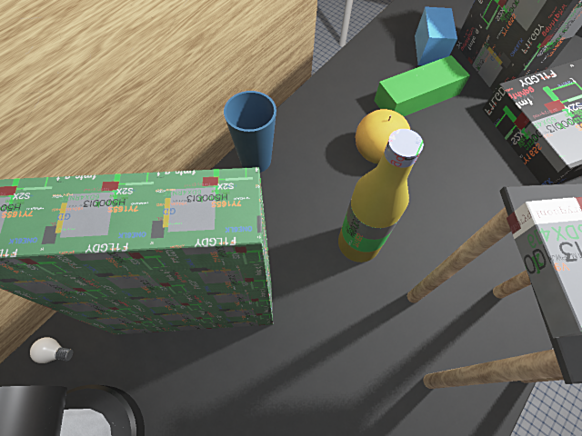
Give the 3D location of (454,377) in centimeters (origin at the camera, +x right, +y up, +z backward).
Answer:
(16.3, -15.9, -37.9)

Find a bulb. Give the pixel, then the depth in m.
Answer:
(49, 351), 0.447 m

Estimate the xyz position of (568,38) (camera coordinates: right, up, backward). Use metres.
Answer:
(0.416, 0.269, -0.569)

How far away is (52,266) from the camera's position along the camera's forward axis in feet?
0.826

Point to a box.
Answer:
(140,249)

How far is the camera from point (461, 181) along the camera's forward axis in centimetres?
58.9

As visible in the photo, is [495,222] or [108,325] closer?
[495,222]

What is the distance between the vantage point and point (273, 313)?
49.5 centimetres

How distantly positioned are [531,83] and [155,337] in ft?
2.208

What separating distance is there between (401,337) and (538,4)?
50.6cm

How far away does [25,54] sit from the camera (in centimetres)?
56.3

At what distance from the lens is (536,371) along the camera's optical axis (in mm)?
257

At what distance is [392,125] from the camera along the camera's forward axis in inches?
21.25

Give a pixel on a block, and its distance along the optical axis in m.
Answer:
(435,34), 0.644 m

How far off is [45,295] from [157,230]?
0.145 meters

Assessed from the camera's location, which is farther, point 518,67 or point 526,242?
point 518,67

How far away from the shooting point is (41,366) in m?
0.463

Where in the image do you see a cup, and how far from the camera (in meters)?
[249,117], 0.549 meters

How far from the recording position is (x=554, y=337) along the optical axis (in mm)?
224

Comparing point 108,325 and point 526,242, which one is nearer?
point 526,242

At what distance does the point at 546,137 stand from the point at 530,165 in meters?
0.054
